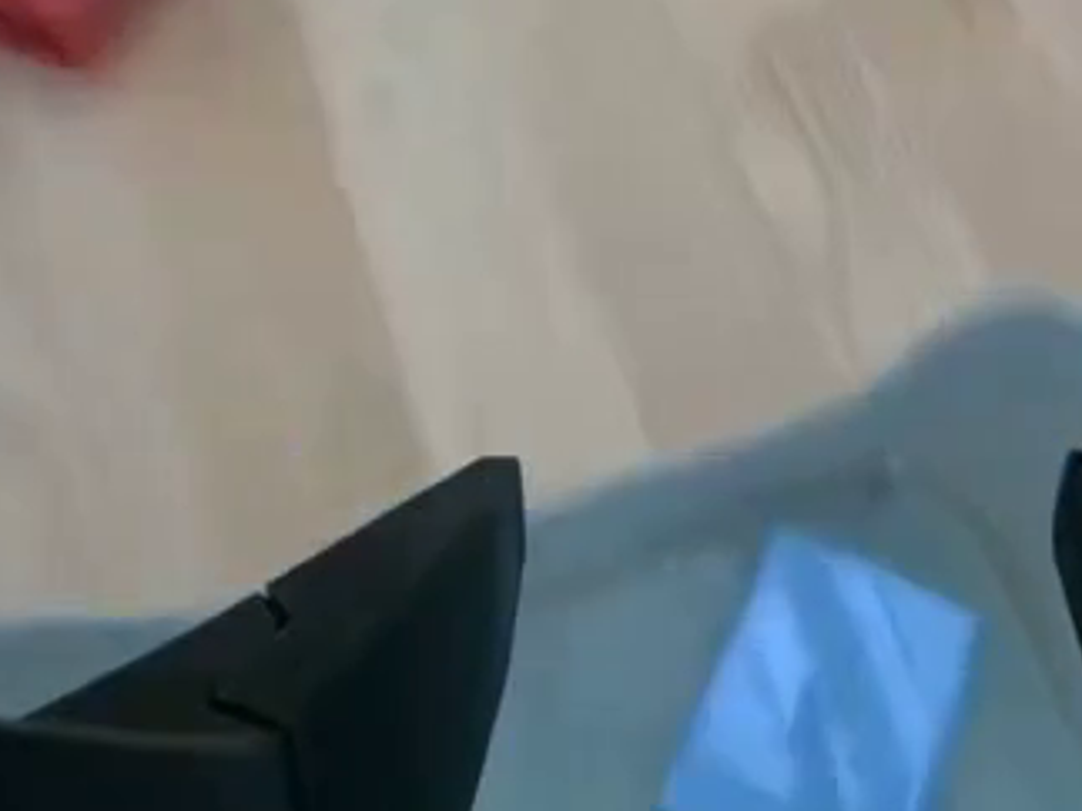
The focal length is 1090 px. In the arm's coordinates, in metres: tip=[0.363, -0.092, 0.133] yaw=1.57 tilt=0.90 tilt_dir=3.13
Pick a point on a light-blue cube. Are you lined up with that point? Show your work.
Light-blue cube: at (819, 715)
Spot straight below the gripper: (736, 696)
Gap right in the picture: about 0.015 m
Gap up in the picture: about -0.002 m
Picture right, in the arm's axes = (cos(yaw), sin(yaw)) = (cos(1.57), sin(1.57)) = (0.001, 1.000)
Picture up, in the arm's axes = (-sin(yaw), cos(yaw)) = (-1.000, 0.001)
Move = gap right * picture right + gap up * picture up = 0.015 * (0.001, 1.000) + (-0.002) * (-1.000, 0.001) = (0.002, 0.015) m
Goal = tip + move = (0.363, -0.092) + (0.002, 0.015) = (0.365, -0.077) m
Distance to move = sqrt(0.002^2 + 0.015^2) = 0.015 m
Lined up (within 0.02 m)? 0.015 < 0.02, so yes
